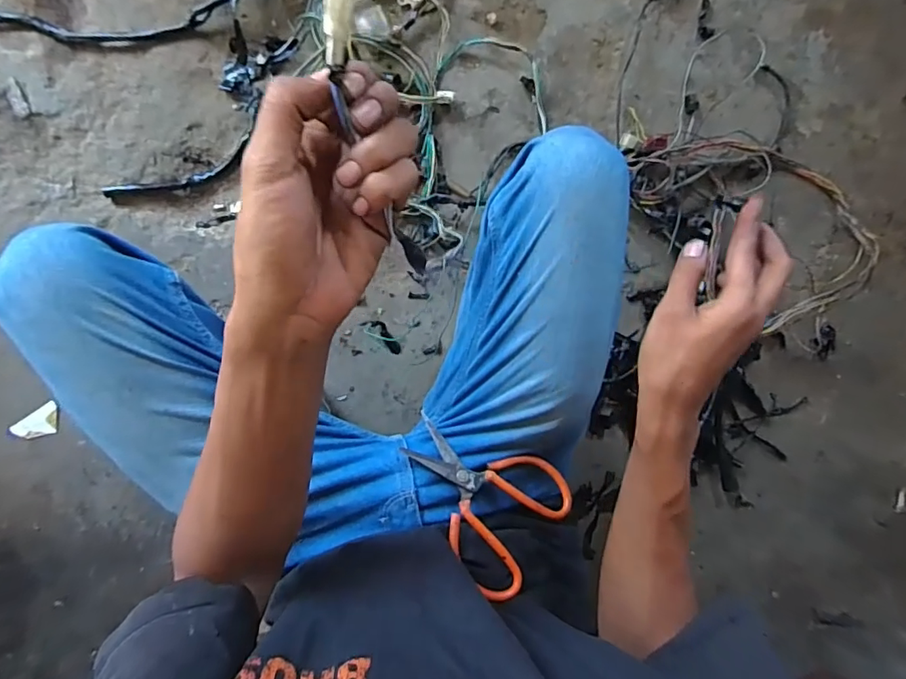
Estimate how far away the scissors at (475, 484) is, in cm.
52.3
